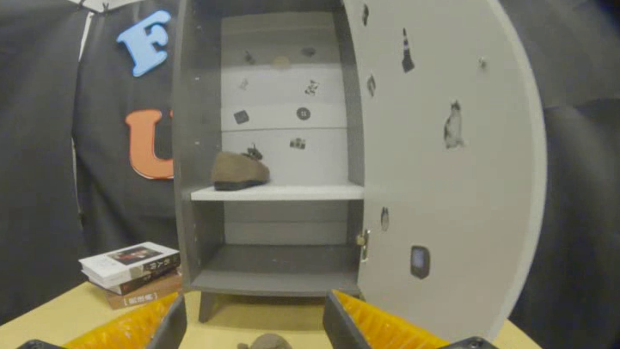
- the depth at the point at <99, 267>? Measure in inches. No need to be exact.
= 19
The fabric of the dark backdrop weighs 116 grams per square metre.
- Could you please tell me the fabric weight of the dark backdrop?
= The dark backdrop's fabric weighs 116 grams per square metre.
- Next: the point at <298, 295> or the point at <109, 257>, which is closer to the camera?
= point at <298, 295>
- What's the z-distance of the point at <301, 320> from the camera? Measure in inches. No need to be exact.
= 21
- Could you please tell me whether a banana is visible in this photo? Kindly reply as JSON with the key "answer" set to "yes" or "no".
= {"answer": "no"}
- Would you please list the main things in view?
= Open cabinet, brown shoe, books, letters, gripper fingers
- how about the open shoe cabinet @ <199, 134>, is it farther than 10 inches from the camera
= Yes
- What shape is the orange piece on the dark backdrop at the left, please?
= Like a letter U
